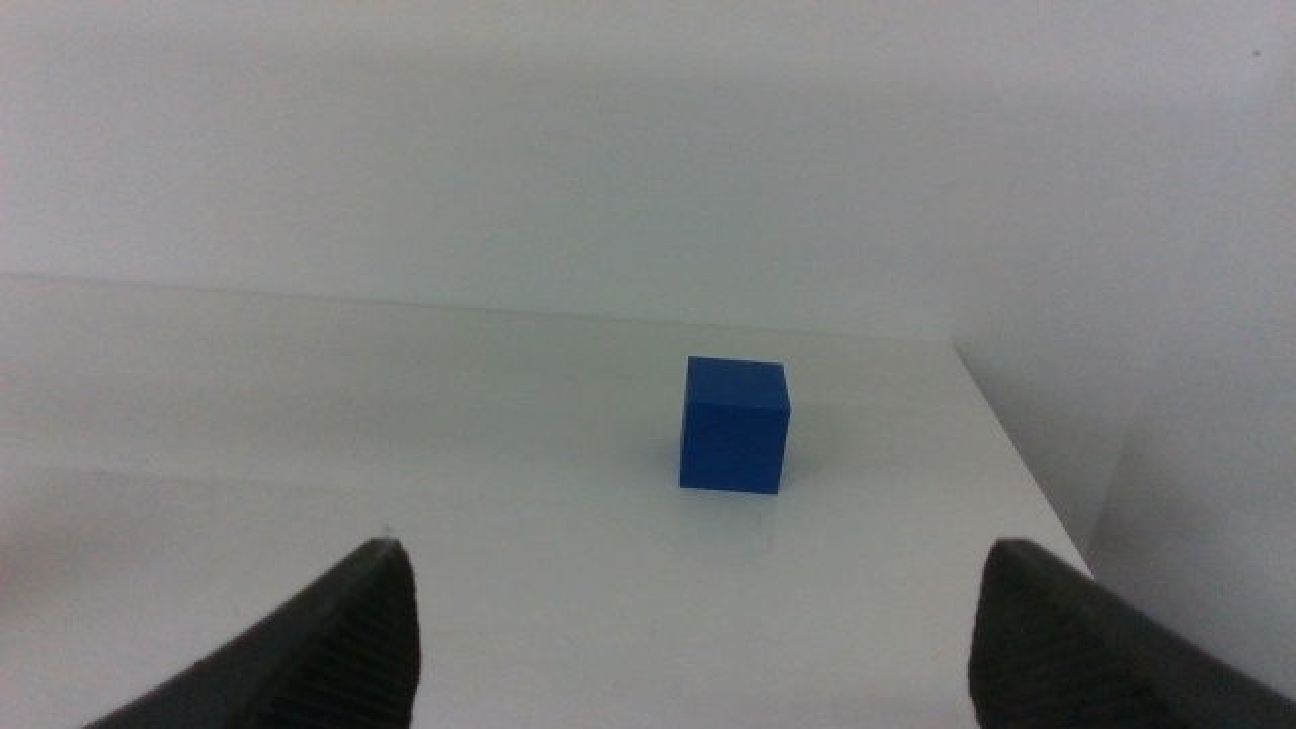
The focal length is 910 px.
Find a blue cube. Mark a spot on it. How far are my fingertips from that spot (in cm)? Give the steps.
Where the fingertips would meet: at (699, 606), depth ≈ 11.9 cm
Blue cube: at (734, 424), depth ≈ 44.1 cm
Forward = object depth - fingertip depth = 44.1 - 11.9 = 32.2 cm
Right of the fingertips ≈ 3.5 cm
Down from the fingertips ≈ -0.2 cm
Total distance = √(forward² + right² + down²) = √(32.2² + 3.5² + (-0.2)²) = 32.4 cm
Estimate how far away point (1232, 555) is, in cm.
55.5
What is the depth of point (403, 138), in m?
0.606
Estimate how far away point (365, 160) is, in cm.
61.3
